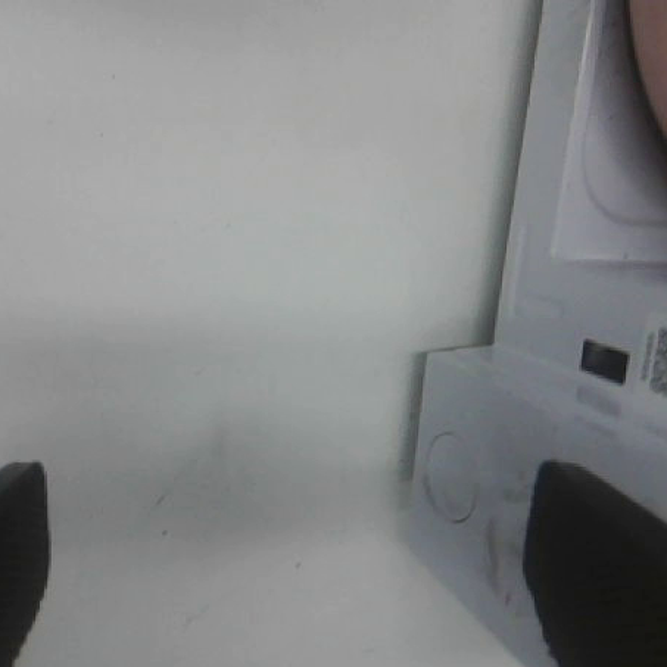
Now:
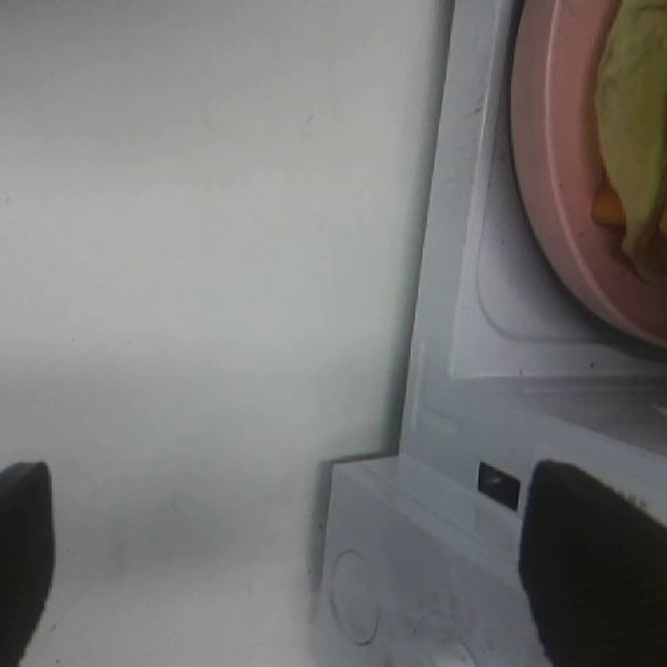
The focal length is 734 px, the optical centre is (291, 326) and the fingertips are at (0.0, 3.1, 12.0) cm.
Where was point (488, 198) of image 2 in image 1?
[597, 67]
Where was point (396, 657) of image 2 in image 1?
[500, 521]
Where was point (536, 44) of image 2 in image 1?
out of view
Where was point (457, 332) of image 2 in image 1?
[560, 211]
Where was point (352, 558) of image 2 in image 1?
[448, 440]
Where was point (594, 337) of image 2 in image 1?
out of view
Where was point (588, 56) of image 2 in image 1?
out of view
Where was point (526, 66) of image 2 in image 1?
out of view
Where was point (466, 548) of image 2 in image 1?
[570, 416]
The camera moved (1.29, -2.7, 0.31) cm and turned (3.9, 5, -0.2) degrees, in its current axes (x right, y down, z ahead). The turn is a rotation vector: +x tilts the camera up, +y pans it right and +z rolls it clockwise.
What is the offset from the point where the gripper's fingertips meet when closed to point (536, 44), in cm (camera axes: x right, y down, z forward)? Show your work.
Match in image 1: out of view, so can't triangulate
Depth by eye ≈ 25.3 cm
Right of the camera ≈ 8.3 cm
Down from the camera ≈ -9.6 cm
From the fingertips = (right, down, depth) - fingertips = (8.3, -9.6, 25.3) - (0.0, 3.1, 12.0) = (8.3, -12.7, 13.3) cm
Between the fingers? no
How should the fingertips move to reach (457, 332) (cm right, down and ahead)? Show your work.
Match in image 1: (560, 211)
Lens distortion: small
Without the rotation = (560, 211) rotated by (-3.9, -5, 0.2) degrees = (488, 265)
Shift in y = 265 - 332 = -67 px
Pixels from centre = 265 - 326 = -61 px
Depth = (focal length · move down - pixels from centre · move ahead) / shift = (734 · (-2.7) - (-61) · 0.31) / (-67) = (-1981.8 - (-18.91)) / (-67) = -1962.89 / (-67) = 29.3 cm
Right of the camera = (x - centre x) · depth / focal length = (457 - 291) · 29.3 / 734 = 6.6 cm
Down from the camera = (y - centre y) · depth / focal length = (332 - 326) · 29.3 / 734 = 0.2 cm
From the fingertips = (right, down, depth) - fingertips = (6.6, 0.2, 29.3) - (0.0, 3.1, 12.0) = (6.6, -2.9, 17.3) cm
Between the fingers? no
